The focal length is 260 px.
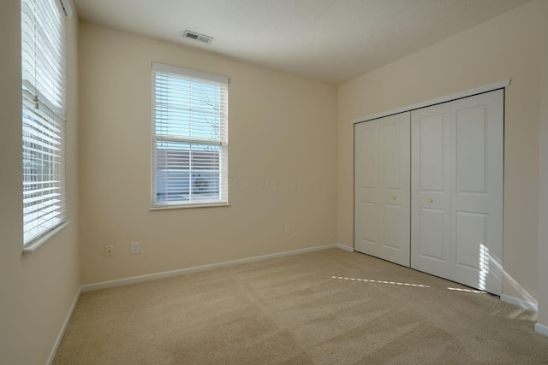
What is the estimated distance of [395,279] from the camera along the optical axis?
10.0ft

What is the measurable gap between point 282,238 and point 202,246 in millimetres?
1243

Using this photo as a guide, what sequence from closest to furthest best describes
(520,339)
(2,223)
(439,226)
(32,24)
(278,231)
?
1. (2,223)
2. (32,24)
3. (520,339)
4. (439,226)
5. (278,231)

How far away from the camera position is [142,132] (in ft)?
9.65

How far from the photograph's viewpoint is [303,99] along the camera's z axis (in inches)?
162

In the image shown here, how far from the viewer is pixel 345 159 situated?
4367mm

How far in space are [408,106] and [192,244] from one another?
131 inches

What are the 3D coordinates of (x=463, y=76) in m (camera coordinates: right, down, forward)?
(2.09, -1.17, 2.83)

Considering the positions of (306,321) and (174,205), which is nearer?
(306,321)

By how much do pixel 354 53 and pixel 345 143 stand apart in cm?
144

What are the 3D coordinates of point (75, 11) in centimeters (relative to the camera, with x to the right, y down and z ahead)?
(-192, -166, 248)

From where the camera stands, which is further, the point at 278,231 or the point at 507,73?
the point at 278,231

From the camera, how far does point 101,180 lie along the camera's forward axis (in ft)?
9.04

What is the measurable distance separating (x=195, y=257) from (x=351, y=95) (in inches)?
136

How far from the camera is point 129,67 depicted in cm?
288

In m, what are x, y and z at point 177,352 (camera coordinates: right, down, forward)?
(-0.66, 1.18, 1.77)

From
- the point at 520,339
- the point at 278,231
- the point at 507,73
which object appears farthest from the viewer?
the point at 278,231

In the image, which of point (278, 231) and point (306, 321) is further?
point (278, 231)

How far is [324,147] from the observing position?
172 inches

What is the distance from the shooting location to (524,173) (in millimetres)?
2385

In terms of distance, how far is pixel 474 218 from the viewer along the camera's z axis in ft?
9.07

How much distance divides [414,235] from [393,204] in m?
0.49

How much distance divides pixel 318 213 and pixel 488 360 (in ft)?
9.11
